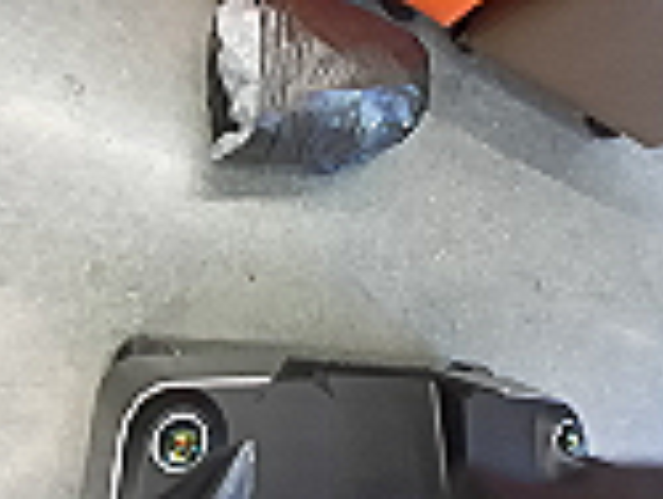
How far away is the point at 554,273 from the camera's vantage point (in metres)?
1.179

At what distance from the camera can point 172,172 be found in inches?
30.67

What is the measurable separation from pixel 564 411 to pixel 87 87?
87.1 centimetres

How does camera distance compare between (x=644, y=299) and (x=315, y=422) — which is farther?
(x=644, y=299)

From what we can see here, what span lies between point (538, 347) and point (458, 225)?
353 millimetres

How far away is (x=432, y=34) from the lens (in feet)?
3.522

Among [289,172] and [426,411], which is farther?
[289,172]

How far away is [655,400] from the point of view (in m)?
1.309

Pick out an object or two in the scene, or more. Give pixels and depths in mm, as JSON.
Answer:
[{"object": "floor", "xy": [45, 252], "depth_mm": 692}]

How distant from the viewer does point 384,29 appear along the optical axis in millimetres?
716

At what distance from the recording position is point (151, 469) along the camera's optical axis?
461 millimetres

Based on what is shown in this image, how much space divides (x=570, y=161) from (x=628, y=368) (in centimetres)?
55.9

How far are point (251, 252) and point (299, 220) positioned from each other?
0.109 metres

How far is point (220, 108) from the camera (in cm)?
78.5

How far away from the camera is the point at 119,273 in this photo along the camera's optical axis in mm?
731

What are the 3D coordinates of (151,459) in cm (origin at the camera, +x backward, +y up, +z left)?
(-46.2, -20.3, 17.5)

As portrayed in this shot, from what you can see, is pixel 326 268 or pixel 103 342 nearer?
pixel 103 342

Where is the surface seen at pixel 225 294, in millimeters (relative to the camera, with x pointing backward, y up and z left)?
(-799, -75, 177)
